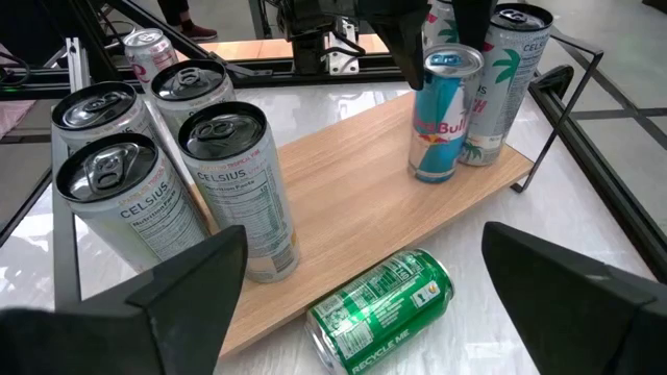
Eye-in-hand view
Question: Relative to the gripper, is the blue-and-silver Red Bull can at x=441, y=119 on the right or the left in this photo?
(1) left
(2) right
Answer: 2

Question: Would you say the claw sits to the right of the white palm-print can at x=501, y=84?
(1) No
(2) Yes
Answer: 1

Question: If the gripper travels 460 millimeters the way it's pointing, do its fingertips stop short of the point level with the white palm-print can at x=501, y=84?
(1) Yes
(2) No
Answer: 2

